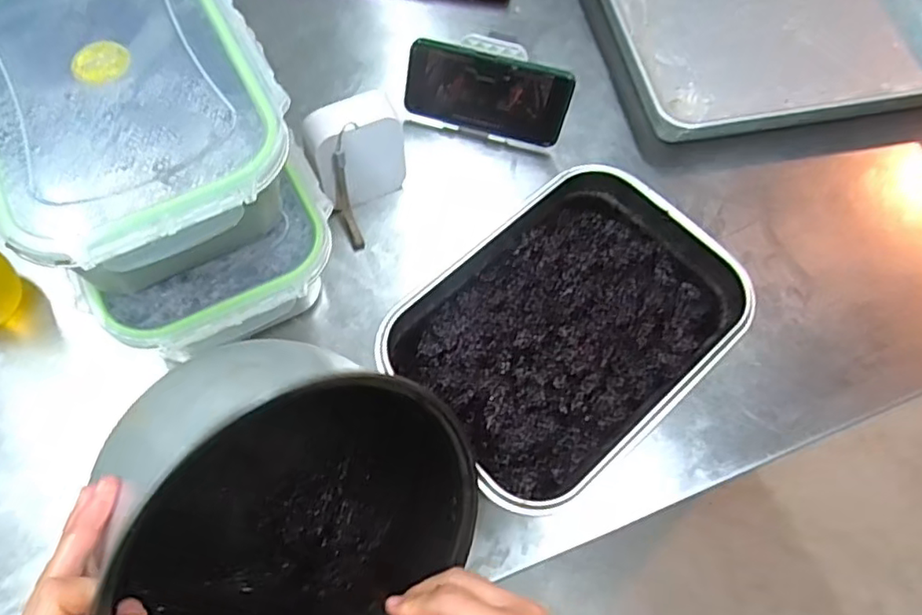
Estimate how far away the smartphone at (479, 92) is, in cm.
61.4
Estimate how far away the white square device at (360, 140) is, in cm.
58.9
